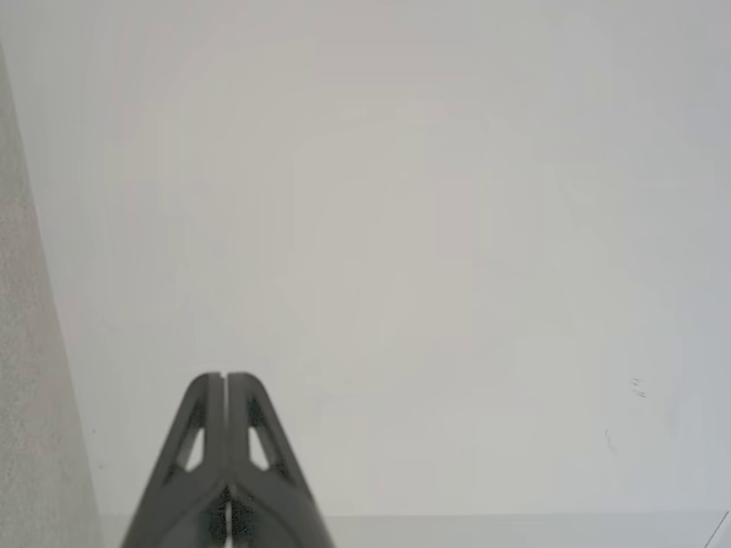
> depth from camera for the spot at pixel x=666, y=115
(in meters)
0.457
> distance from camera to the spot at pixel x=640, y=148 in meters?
0.458
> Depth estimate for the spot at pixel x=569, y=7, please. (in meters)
0.388
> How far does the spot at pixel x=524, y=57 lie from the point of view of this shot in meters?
0.406
